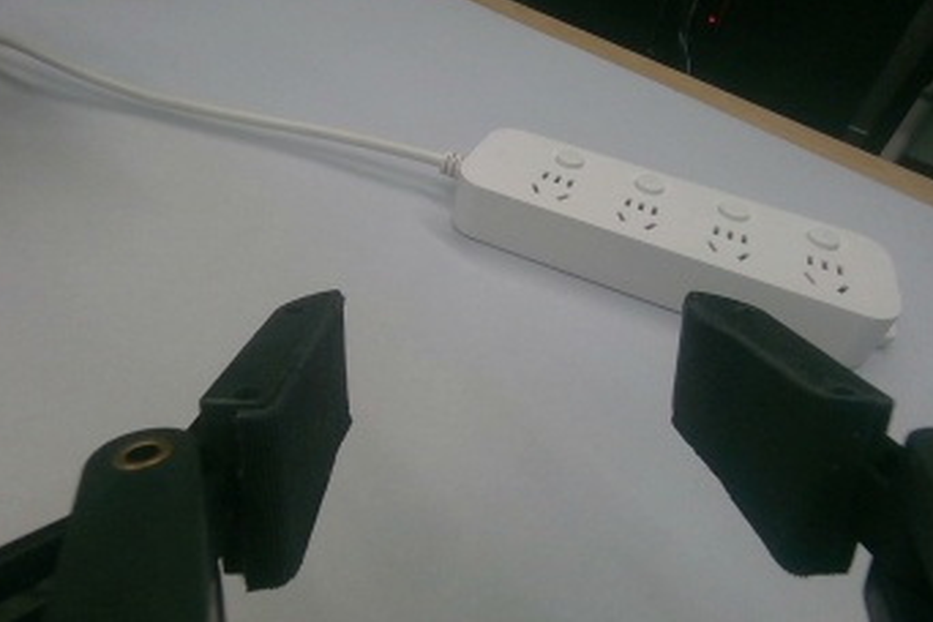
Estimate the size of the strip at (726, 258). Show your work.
Actual span ~ 19.2 cm
Endpoints: (460, 172), (899, 314)
Span in the image = sqrt((899 - 460)**2 + (314 - 172)**2) = 461 px
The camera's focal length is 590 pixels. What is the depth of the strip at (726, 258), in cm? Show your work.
Depth = focal length * actual span / span in the image = 590 * 19.2 / 461 = 24.6 cm
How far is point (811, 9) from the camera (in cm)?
150.1
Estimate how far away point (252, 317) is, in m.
0.24
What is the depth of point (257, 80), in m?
0.40
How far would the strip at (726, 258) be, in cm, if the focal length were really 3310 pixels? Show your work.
Depth = focal length * actual span / span in the image = 3310 * 19.2 / 461 = 137.9 cm
